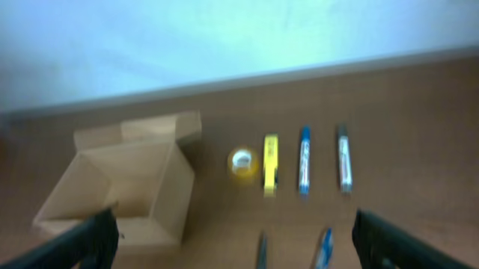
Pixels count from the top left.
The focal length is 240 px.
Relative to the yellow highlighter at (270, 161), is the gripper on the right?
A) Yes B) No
B
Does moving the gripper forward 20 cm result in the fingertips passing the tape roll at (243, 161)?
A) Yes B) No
B
